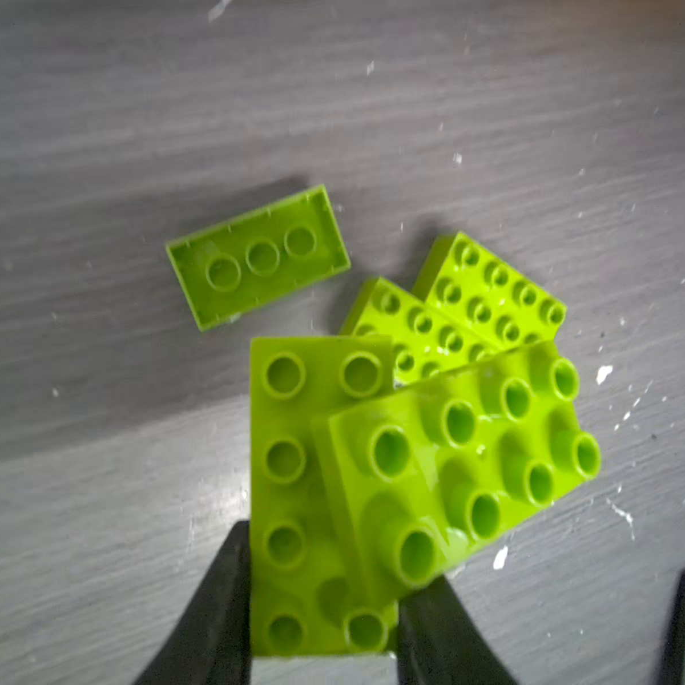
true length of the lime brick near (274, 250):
6.4 centimetres.
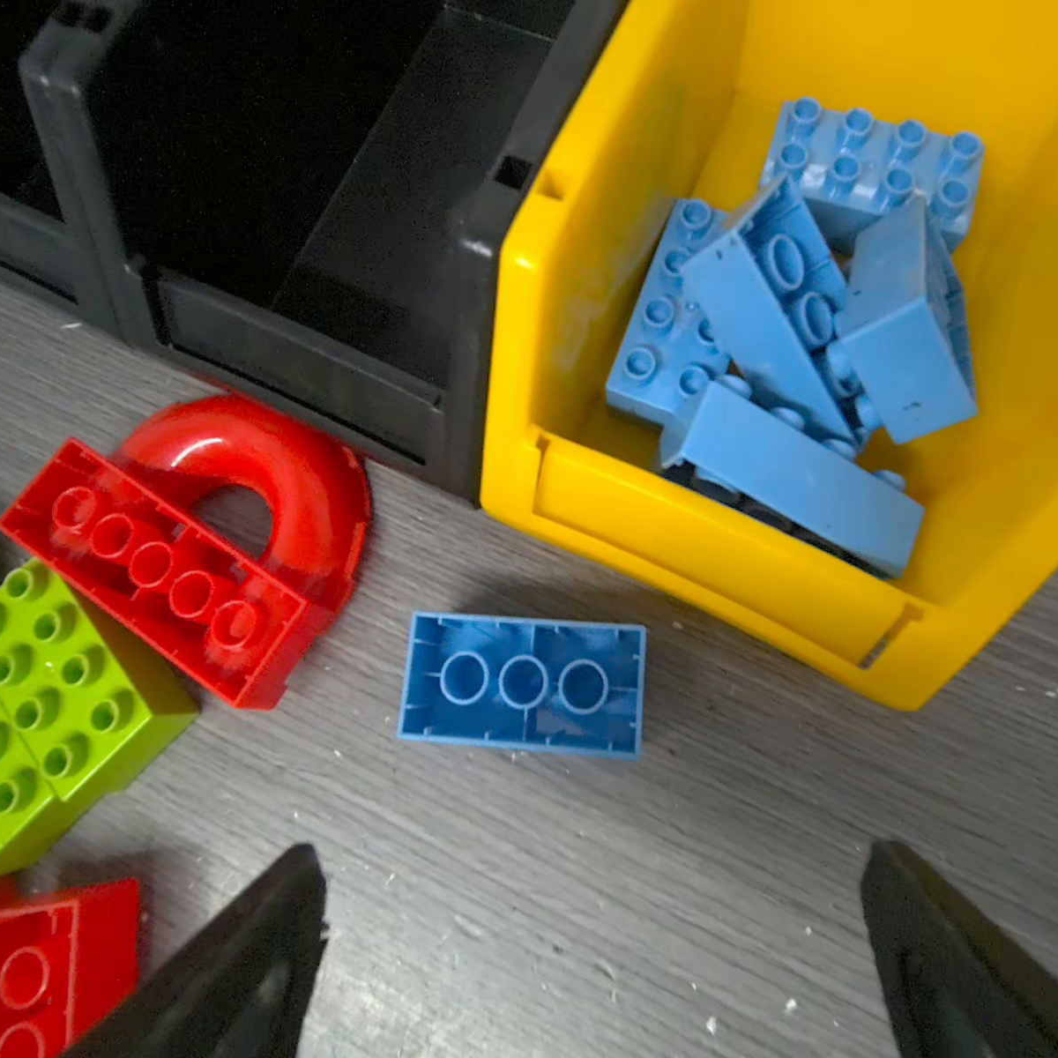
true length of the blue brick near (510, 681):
6.3 centimetres.
